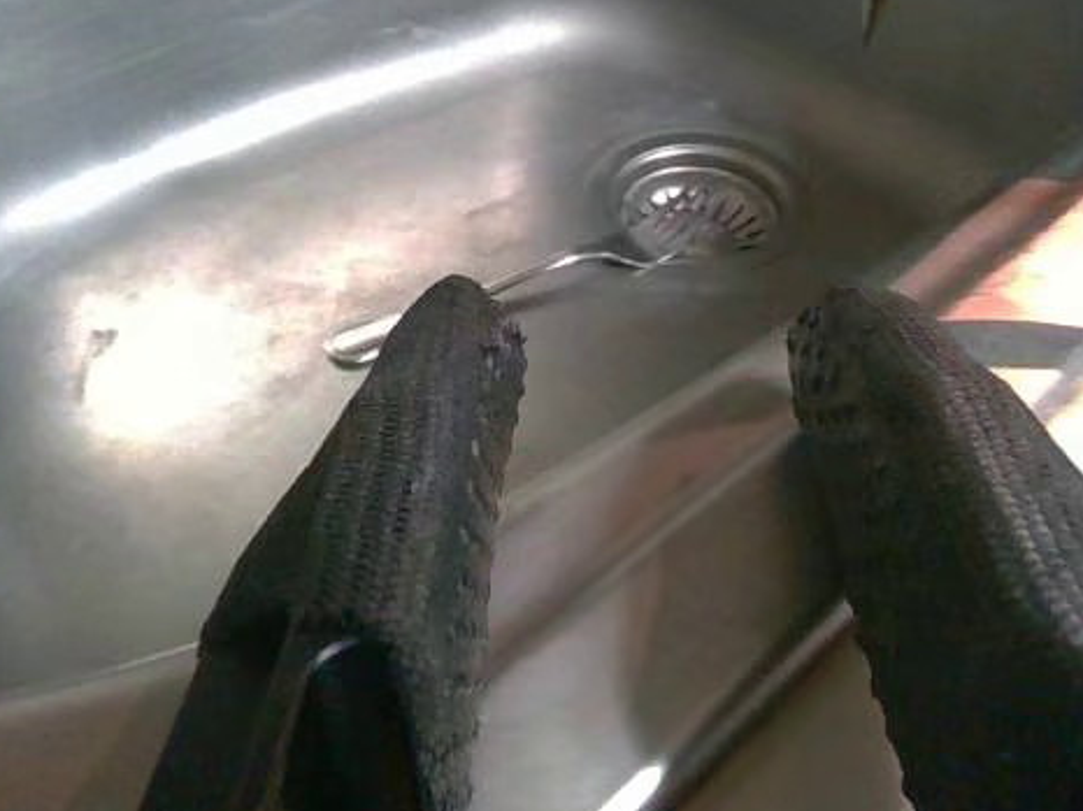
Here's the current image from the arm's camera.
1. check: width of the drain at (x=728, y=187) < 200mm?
Yes
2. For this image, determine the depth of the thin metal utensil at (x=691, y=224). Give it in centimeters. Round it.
45cm
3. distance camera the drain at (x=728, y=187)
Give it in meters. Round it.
0.46m
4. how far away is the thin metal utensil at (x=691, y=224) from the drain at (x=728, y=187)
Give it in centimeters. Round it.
3cm
